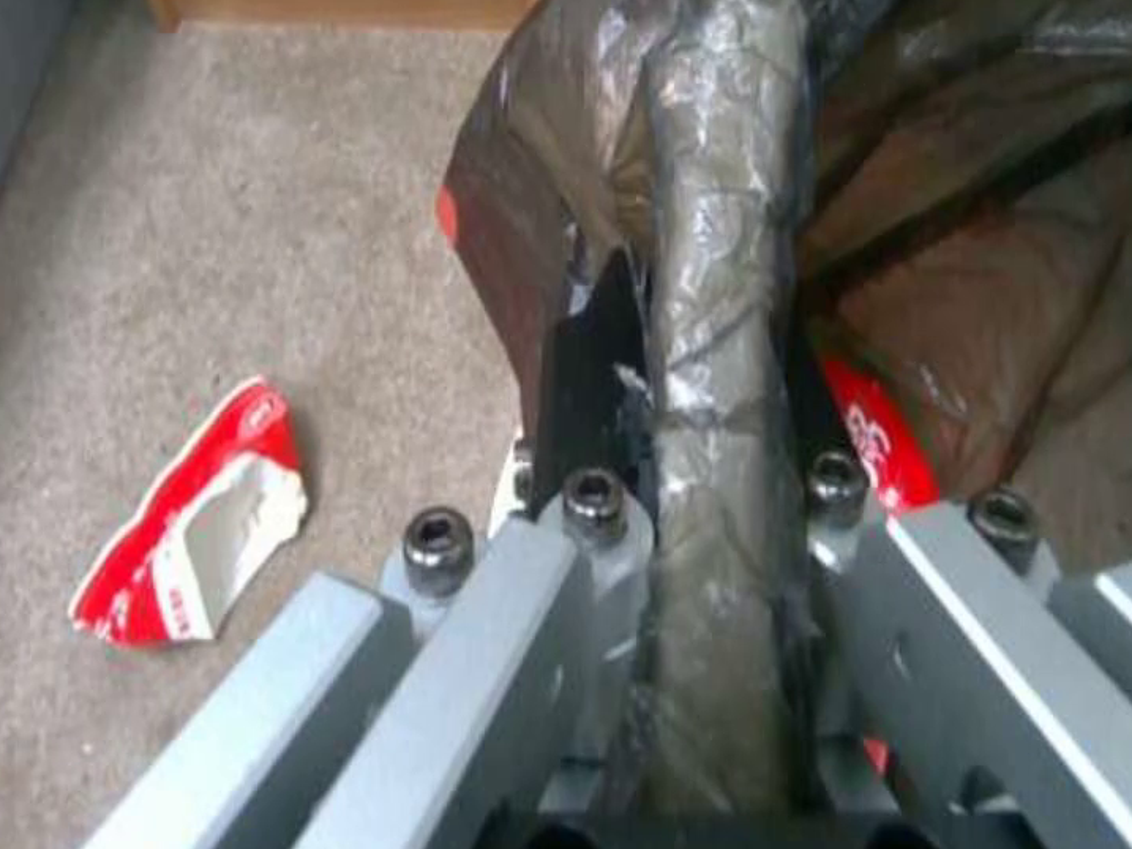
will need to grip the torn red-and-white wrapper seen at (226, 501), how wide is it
approximately 87 mm
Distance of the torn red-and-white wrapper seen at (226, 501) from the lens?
approximately 486 mm
